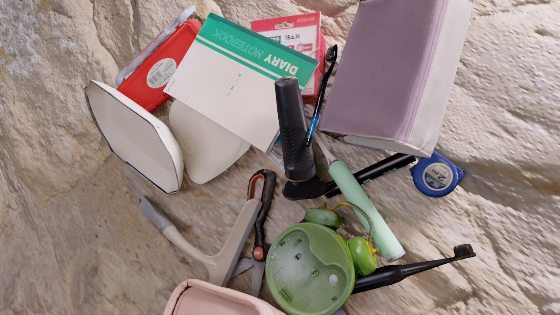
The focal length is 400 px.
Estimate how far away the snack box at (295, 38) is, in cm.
60.8
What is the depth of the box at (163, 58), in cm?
73.6
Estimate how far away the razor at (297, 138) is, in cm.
54.3
